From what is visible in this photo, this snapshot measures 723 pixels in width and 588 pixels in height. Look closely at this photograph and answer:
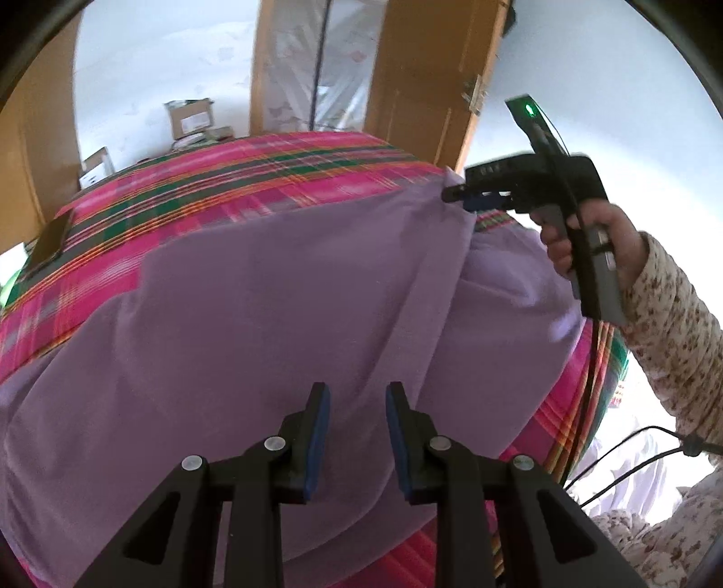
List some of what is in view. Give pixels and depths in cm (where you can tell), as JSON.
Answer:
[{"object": "lilac garment", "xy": [280, 290], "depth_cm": 19.2}, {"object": "floral sleeve", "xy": [678, 326]}]

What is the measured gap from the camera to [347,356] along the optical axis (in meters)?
0.166

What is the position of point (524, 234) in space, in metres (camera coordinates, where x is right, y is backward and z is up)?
(0.232, -0.321, 0.113)

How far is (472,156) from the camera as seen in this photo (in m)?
1.271

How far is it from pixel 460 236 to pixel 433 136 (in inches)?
46.79

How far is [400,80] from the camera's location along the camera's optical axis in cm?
116.1

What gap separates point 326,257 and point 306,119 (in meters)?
1.870

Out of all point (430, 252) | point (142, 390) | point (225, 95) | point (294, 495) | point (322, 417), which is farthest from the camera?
point (225, 95)

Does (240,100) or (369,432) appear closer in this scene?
(369,432)

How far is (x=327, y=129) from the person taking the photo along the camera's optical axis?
1.654 metres

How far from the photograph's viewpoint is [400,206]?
293 mm

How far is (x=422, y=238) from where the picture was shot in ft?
0.836

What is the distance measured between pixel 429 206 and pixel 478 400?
9.19 inches

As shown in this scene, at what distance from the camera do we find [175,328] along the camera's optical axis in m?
0.156

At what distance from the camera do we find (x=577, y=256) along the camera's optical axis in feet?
0.544

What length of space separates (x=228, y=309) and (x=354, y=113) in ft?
6.861

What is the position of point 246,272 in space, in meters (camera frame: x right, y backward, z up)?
(-0.084, -0.194, 0.033)

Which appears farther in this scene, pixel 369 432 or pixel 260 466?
pixel 369 432
